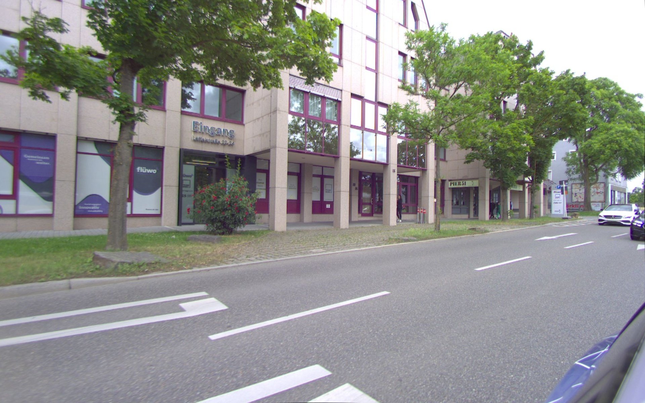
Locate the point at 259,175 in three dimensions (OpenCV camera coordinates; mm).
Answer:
(-3169, -1157, 17890)

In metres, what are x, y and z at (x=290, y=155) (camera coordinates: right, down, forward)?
(-1.42, -2.05, 17.10)

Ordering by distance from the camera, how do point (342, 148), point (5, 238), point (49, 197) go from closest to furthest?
point (5, 238), point (49, 197), point (342, 148)

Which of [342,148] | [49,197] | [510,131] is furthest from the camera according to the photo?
[510,131]

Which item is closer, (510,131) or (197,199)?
(197,199)

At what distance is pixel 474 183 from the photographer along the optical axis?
26.6 meters

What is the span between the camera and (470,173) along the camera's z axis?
26892 mm

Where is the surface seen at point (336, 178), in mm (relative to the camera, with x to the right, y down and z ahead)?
(909, -936, 16984)

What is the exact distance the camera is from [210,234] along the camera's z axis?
39.0 feet

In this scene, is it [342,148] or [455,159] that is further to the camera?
[455,159]

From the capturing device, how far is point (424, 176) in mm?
21537

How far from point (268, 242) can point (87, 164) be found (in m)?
8.38

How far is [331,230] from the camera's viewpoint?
15.5m

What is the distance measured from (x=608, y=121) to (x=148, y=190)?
1662 inches

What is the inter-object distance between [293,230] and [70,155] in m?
8.98

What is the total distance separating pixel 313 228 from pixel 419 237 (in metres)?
5.18

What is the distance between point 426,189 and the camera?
70.2ft

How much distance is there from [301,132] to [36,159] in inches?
402

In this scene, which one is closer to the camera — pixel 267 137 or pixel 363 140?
pixel 267 137

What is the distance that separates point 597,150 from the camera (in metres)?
33.8

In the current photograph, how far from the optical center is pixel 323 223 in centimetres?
1779

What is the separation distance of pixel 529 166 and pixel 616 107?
18844 mm

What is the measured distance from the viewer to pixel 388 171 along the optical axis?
19.1 m
